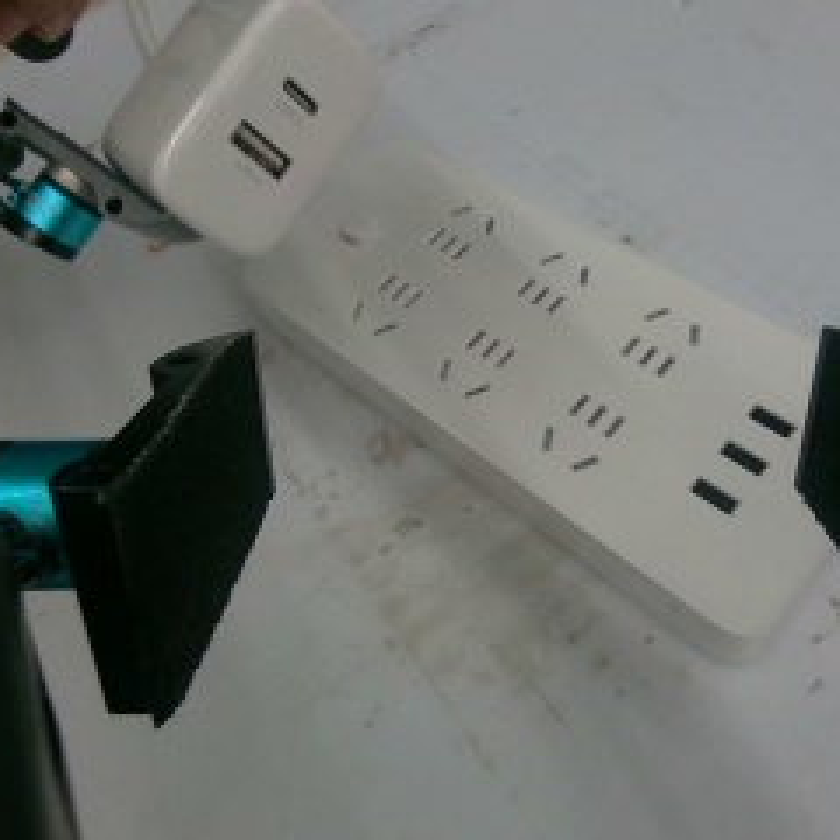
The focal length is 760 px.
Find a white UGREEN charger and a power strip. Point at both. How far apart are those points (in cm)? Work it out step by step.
White UGREEN charger: at (246, 106), depth ≈ 13.5 cm
Power strip: at (603, 390), depth ≈ 22.5 cm
Difference across the image ≈ 9.2 cm
Depth difference = 22.5 − 13.5 = 9.0 cm
Straight-line distance = √(difference across the image² + depth difference²) = √(9.2² + 9.0²) = 12.9 cm
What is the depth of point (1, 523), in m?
0.08
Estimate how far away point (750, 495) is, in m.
0.20
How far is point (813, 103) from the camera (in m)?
0.31
